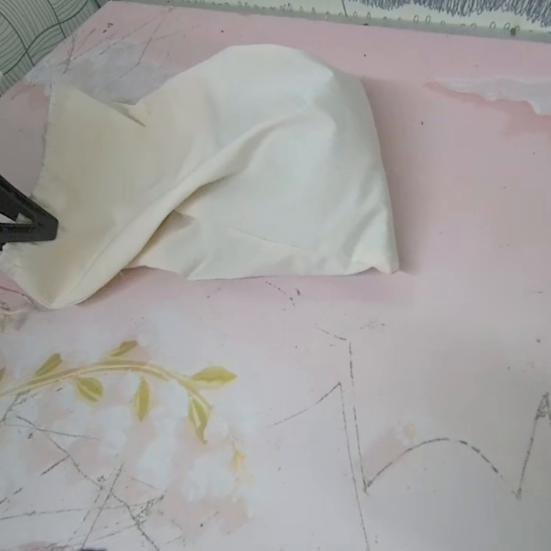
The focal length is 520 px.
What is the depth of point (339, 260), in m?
0.31
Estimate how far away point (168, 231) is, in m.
0.36
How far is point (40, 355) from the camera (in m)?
0.36
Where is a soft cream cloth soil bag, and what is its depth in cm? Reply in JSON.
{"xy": [224, 179], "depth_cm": 34.4}
